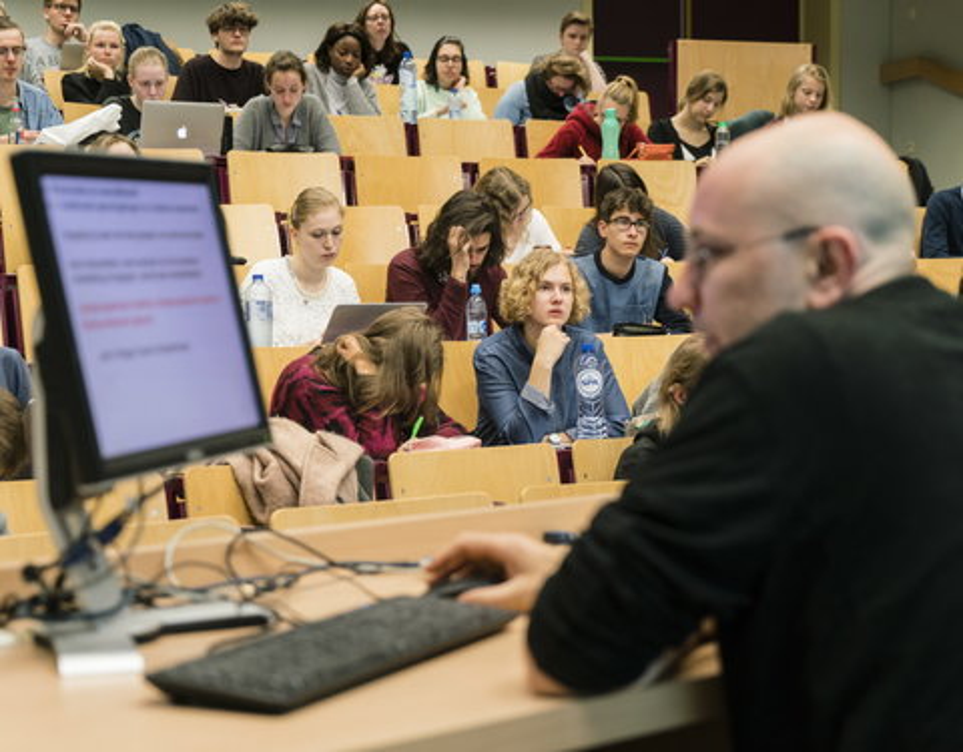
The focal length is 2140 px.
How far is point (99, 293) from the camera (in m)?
2.012
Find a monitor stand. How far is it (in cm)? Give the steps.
Location: (97, 574)
Edges: (41, 341), (141, 670)
Apparent size = sqrt((141 - 41)^2 + (670 - 341)^2) = 344 px
True size: about 32.6 cm
Depth = focal length * true size / apparent size = 2140 * 32.6 / 344 = 202.8 cm
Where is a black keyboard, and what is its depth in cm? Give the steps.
Location: (328, 654)
Edges: (159, 686), (512, 614)
Apparent size = sqrt((512 - 159)^2 + (686 - 614)^2) = 360 px
True size: about 32.6 cm
Depth = focal length * true size / apparent size = 2140 * 32.6 / 360 = 193.8 cm
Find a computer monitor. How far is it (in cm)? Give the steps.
Location: (129, 363)
Edges: (121, 668), (133, 159)
Apparent size = sqrt((133 - 121)^2 + (668 - 159)^2) = 509 px
True size: about 48.5 cm
Depth = focal length * true size / apparent size = 2140 * 48.5 / 509 = 203.9 cm
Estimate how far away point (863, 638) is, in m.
1.856
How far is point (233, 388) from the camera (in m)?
2.142
